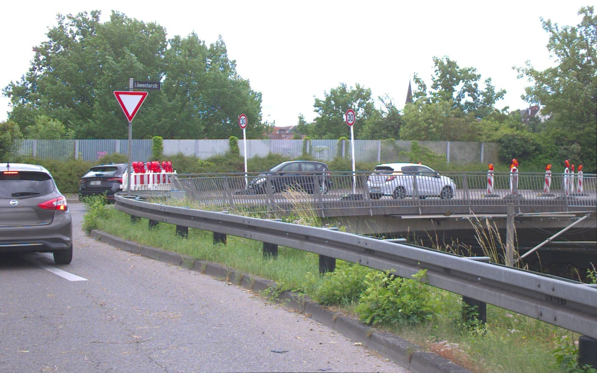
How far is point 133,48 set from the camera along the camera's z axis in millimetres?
74912

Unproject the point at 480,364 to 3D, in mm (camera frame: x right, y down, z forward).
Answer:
(1307, 1279, 7552)

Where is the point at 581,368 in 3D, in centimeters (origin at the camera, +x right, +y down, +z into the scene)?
(192, 125, 718)

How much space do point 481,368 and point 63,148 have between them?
147ft

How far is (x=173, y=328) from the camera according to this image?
33.3 feet

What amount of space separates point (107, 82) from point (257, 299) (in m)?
67.8

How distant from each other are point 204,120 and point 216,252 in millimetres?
56009

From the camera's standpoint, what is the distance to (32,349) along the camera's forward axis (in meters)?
8.85

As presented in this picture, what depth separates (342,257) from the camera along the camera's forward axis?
11.8 metres

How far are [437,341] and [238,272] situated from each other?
5.52 m

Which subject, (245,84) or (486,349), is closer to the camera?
(486,349)

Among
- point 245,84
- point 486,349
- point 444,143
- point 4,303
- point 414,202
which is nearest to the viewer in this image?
point 486,349

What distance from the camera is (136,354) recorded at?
28.5 ft

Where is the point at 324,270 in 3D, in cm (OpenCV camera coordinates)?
(32, 100, 1224)

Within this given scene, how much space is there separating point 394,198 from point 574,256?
1997 cm

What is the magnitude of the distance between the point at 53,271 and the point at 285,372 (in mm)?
7772

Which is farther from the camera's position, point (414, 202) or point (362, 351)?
point (414, 202)

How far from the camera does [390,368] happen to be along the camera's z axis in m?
8.26

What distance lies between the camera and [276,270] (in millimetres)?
13179

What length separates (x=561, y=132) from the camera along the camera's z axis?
2343 inches

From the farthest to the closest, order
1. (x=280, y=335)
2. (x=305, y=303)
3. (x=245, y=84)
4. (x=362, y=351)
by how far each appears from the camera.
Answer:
(x=245, y=84) → (x=305, y=303) → (x=280, y=335) → (x=362, y=351)

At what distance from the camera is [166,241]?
17.6 meters

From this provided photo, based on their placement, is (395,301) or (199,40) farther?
(199,40)
